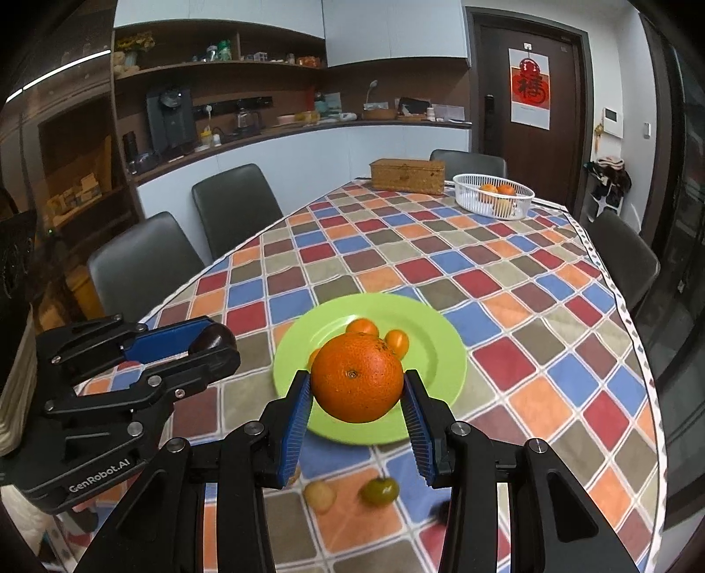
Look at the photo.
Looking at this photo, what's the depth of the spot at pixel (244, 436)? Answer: 71 mm
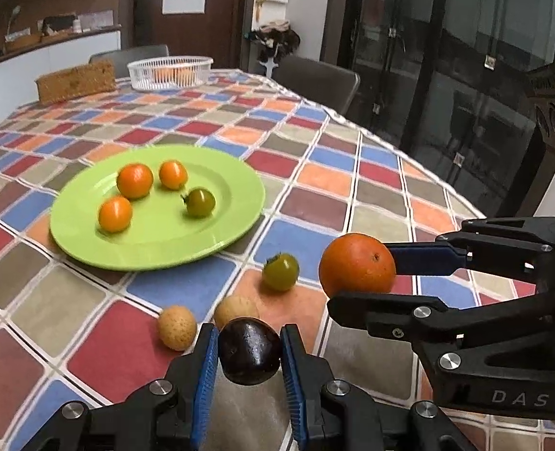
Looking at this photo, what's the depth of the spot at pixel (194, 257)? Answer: 211 mm
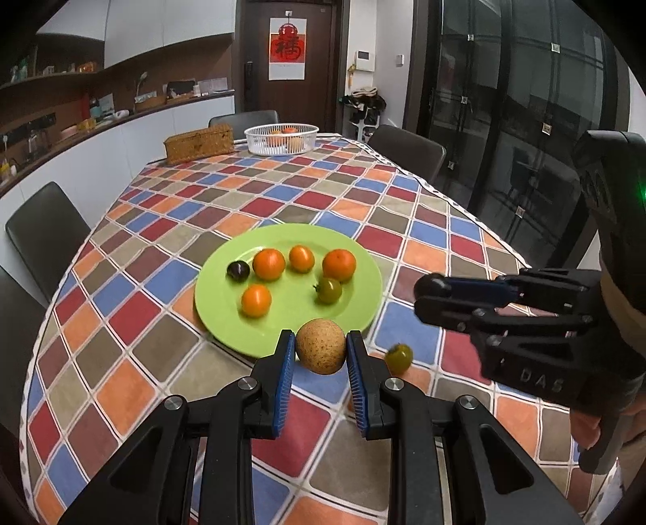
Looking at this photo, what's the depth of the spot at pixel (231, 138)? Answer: 750 mm
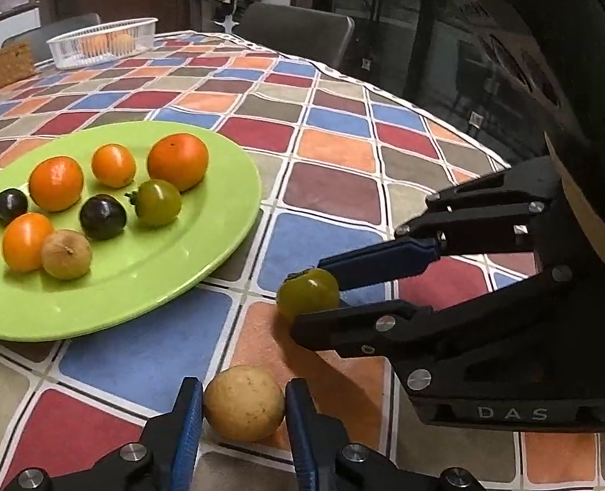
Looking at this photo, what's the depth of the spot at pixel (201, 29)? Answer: 1899 mm
